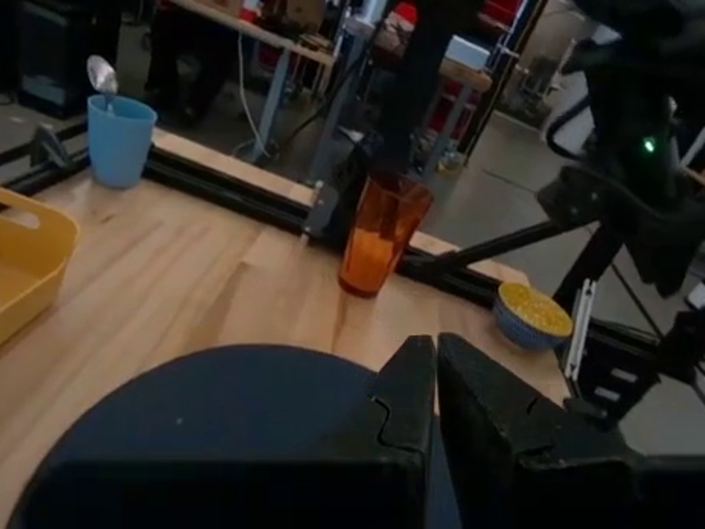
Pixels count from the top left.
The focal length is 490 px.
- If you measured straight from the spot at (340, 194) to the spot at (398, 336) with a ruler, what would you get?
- 8.9 in
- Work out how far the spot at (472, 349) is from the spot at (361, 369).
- 18.2 in
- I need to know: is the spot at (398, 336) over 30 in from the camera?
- no
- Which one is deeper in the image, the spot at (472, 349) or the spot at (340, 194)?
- the spot at (340, 194)
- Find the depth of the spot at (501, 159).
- 211.2 in
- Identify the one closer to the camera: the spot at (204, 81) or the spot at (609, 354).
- the spot at (609, 354)
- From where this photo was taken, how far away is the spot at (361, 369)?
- 21.4 in
